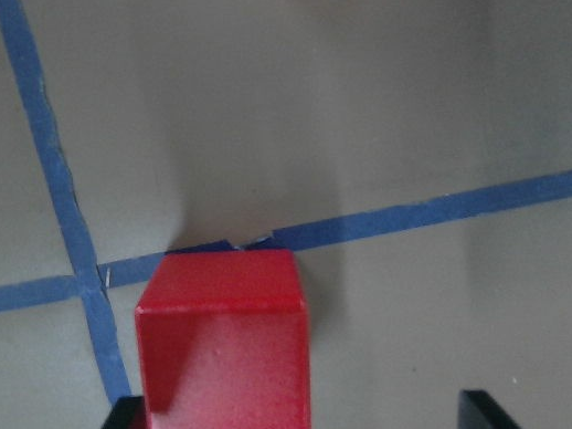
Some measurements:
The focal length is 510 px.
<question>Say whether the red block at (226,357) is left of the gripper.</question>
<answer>yes</answer>
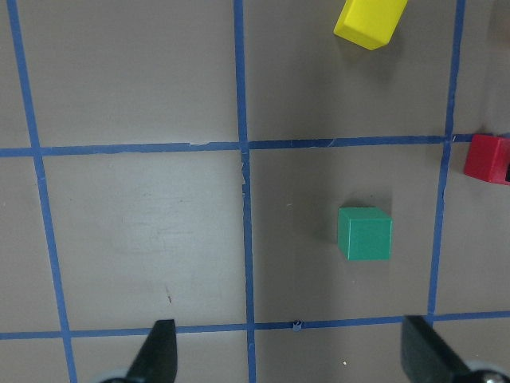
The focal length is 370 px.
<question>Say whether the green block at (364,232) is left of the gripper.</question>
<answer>no</answer>
